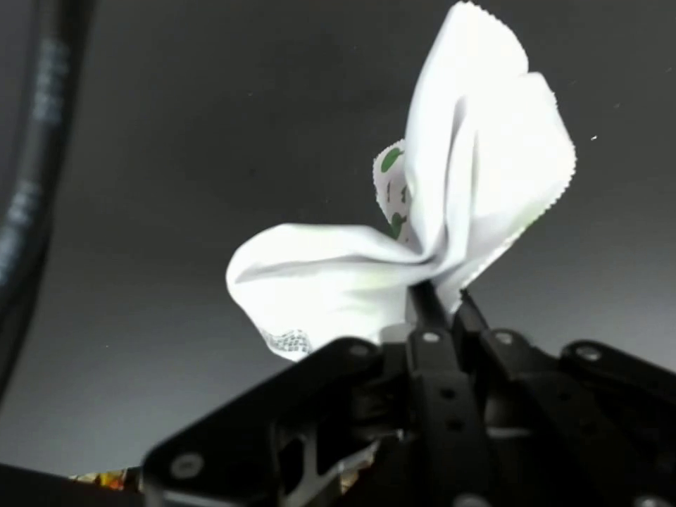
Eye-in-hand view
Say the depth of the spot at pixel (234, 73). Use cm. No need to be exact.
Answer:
29cm
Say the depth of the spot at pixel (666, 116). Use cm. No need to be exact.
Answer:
34cm
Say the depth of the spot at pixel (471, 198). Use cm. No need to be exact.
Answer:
15cm
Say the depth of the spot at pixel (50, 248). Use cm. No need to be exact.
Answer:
35cm
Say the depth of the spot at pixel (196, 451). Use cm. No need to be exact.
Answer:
9cm
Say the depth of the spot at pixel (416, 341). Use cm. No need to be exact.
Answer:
13cm
